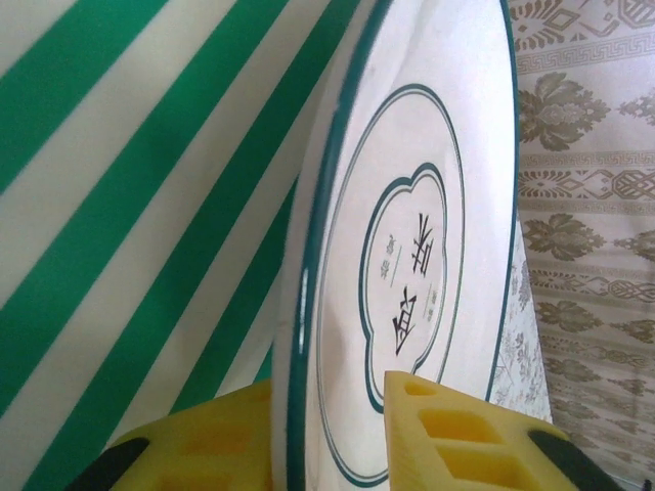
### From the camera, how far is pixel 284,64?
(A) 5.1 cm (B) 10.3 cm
B

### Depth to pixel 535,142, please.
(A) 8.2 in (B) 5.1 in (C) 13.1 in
C

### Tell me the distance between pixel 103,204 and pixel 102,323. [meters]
0.022 m

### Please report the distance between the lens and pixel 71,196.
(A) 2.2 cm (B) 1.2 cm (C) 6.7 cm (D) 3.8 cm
C

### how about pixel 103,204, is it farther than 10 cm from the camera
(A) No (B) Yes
A

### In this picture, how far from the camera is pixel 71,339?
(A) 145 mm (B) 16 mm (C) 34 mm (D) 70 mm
D

